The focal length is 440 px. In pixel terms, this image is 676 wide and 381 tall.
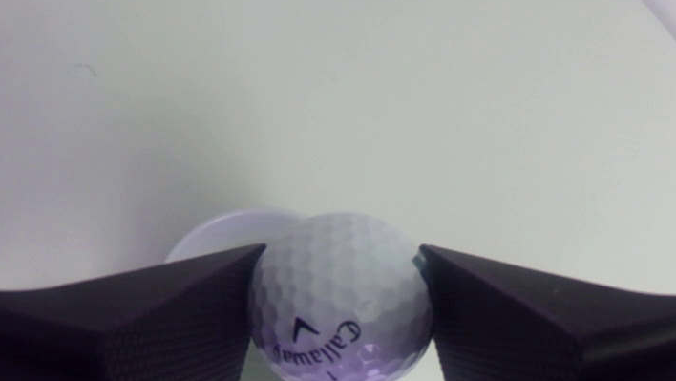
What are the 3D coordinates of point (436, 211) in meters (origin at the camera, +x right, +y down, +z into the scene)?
(0.064, 0.014, 0.282)

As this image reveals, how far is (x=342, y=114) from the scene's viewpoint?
0.29 meters

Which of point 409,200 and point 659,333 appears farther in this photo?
point 409,200

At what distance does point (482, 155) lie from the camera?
30.2 cm

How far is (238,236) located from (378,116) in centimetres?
16.6

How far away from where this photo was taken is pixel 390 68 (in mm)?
310

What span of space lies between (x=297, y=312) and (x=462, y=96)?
25.1 cm

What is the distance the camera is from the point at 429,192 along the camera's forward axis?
0.938 ft

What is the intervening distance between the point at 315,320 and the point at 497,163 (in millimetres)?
235

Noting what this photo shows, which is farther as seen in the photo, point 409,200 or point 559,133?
point 559,133

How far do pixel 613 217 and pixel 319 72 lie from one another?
26.2 cm

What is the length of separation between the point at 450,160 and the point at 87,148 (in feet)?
0.81

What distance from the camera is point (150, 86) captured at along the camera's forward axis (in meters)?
0.27

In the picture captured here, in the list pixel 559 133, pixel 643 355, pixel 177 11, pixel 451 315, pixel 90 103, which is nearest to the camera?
pixel 643 355

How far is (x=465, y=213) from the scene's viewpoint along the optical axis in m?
0.28

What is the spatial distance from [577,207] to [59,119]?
0.38 meters

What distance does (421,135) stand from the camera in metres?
0.30

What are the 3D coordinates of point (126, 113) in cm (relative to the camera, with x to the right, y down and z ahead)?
(-14.1, -4.8, 26.5)

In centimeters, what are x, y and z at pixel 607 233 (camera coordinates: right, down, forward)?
(21.5, 4.0, 30.2)

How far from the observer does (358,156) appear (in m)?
0.28

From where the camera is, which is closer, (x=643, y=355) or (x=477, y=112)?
(x=643, y=355)

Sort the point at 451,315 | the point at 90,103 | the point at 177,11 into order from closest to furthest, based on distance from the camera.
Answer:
the point at 451,315 → the point at 90,103 → the point at 177,11

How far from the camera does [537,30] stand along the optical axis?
0.35 meters
